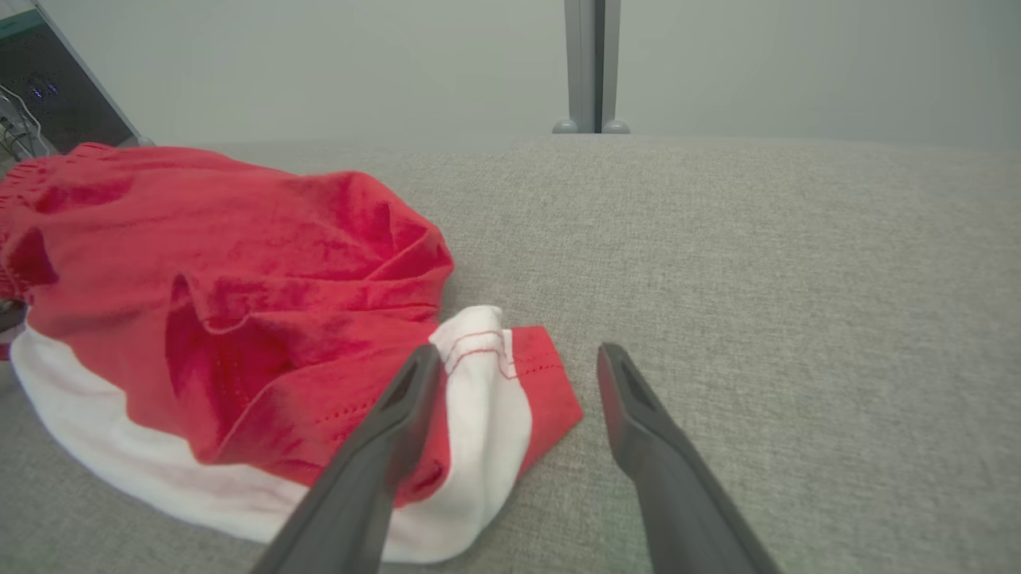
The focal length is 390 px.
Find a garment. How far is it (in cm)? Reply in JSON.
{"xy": [228, 281], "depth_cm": 11.2}
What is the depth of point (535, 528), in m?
0.106
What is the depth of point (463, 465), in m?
0.086
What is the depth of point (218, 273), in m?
0.113
